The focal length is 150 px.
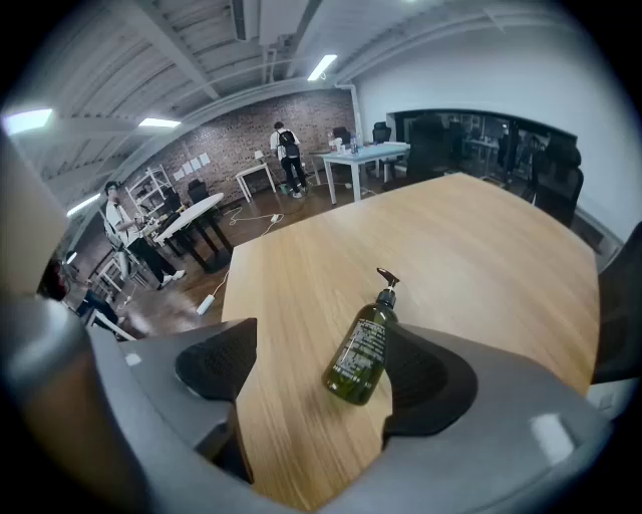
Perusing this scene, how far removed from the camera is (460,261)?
0.776 ft

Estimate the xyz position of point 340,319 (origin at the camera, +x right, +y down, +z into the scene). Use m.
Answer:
(0.029, 0.101, 0.224)

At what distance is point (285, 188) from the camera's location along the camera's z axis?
2.786 m

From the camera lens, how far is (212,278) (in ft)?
4.401

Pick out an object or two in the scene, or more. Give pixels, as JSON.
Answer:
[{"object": "bottle", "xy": [363, 346]}]

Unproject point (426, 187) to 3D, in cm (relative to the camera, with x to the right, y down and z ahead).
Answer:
(40.6, -26.2, 48.6)

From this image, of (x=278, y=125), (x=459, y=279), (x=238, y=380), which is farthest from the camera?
(x=278, y=125)

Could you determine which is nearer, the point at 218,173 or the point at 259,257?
the point at 259,257

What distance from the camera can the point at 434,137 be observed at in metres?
0.852

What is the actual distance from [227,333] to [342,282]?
0.229 metres

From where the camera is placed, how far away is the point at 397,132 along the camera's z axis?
88.69 inches

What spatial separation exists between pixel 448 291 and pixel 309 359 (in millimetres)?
248

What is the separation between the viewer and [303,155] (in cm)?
312.9

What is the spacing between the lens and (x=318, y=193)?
95.85 inches

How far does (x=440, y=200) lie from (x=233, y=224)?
2.685m

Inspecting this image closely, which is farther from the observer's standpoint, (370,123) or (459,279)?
(370,123)

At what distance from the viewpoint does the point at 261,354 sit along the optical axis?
0.205 meters

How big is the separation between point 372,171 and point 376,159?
1.700 meters
